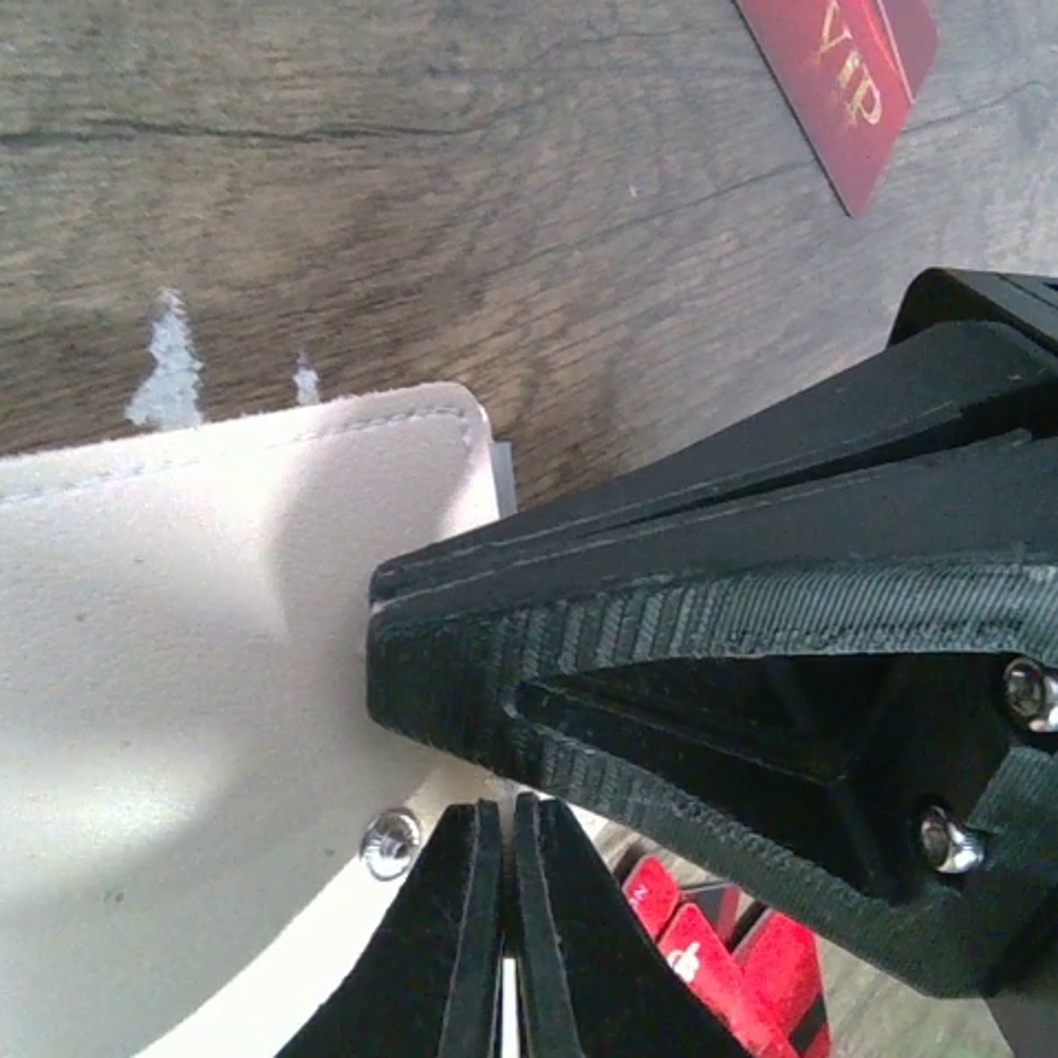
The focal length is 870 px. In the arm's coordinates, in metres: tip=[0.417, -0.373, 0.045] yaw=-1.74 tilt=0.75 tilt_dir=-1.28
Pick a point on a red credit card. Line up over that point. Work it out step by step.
Red credit card: pixel (849, 60)
Spot straight below the gripper: (418, 799)
Gap right in the image ≈ 0.116 m
Gap up in the image ≈ 0.120 m
Image right, in the arm's axes = (cos(yaw), sin(yaw)) = (cos(-1.74), sin(-1.74)) = (-0.168, -0.986)
Image up, in the arm's axes = (-sin(yaw), cos(yaw)) = (0.986, -0.168)
Move = gap right * image right + gap up * image up = 0.116 * (-0.168, -0.986) + 0.120 * (0.986, -0.168) = (0.099, -0.135) m
Target = tip + move = (0.417, -0.373) + (0.099, -0.135) = (0.516, -0.508) m
Distance to move = sqrt(0.099^2 + (-0.135)^2) = 0.167 m
Lined up already (within 0.02 m)? 0.167 >= 0.02, so no
